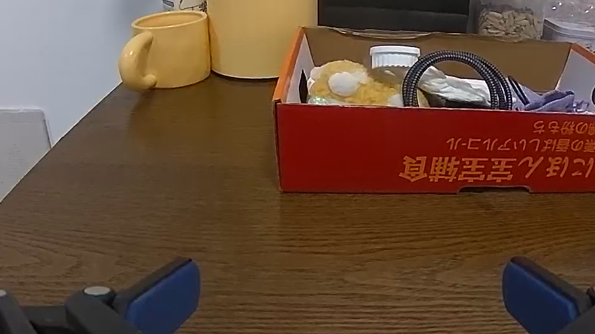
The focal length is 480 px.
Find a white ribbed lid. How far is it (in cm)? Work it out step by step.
Pixel: (392, 53)
Endpoints: (370, 57), (420, 55)
Size in pixels = √((420 − 370)² + (57 − 55)²) = 50 px
Actual size ≈ 3.9 cm
Depth = focal length × actual size / size in pixels = 480 × 3.9 / 50 = 37.4 cm
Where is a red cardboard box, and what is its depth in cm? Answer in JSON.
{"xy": [331, 148], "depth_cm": 32.6}
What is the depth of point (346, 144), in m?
0.325
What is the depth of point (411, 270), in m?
0.276
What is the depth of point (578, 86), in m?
0.501
